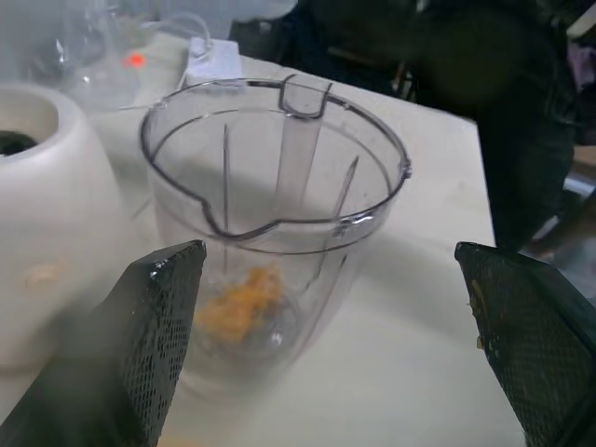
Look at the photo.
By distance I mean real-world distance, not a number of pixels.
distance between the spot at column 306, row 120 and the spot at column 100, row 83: 0.43 m
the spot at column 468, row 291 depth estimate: 0.09 m
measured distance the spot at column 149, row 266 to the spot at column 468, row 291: 0.08 m
